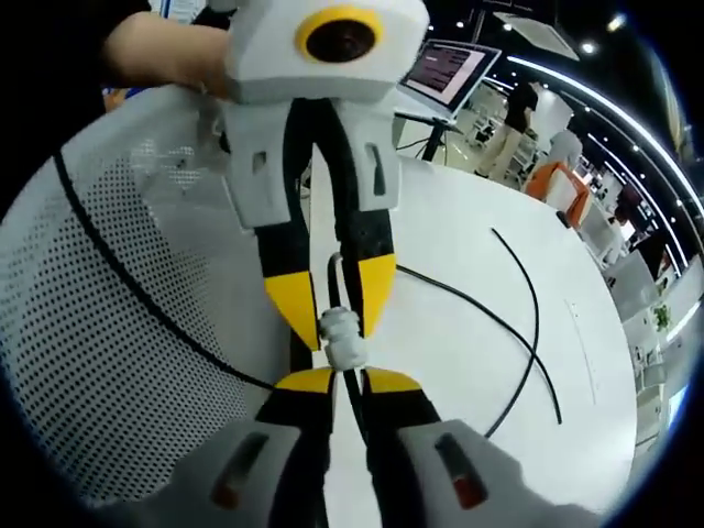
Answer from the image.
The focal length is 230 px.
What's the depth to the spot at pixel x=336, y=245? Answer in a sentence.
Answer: The camera is separated from the spot at pixel x=336, y=245 by 314 mm.
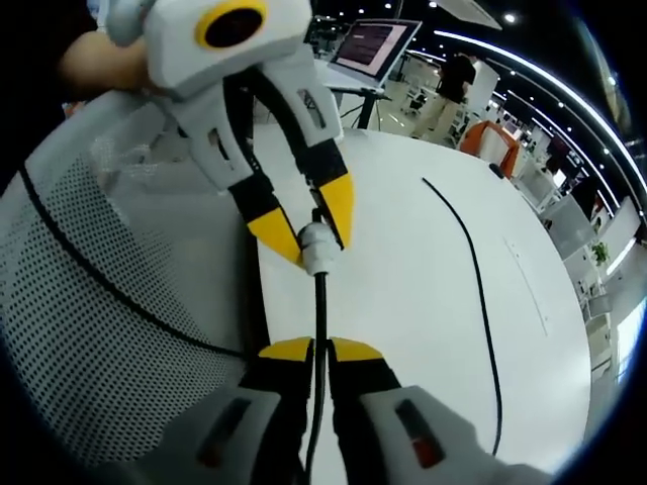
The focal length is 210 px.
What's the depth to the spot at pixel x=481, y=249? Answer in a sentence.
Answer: The camera is separated from the spot at pixel x=481, y=249 by 358 mm.
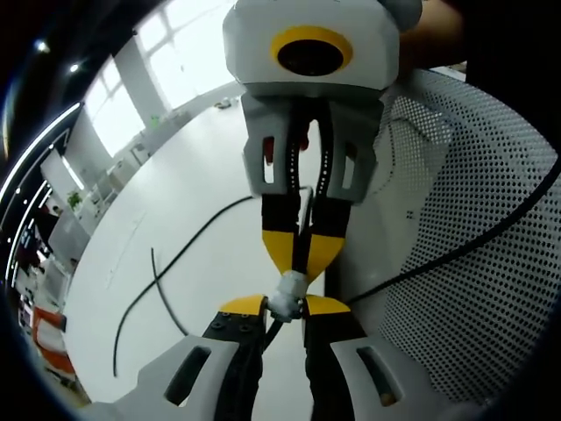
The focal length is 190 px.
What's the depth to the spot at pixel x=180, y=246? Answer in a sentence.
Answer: The camera is separated from the spot at pixel x=180, y=246 by 335 mm.
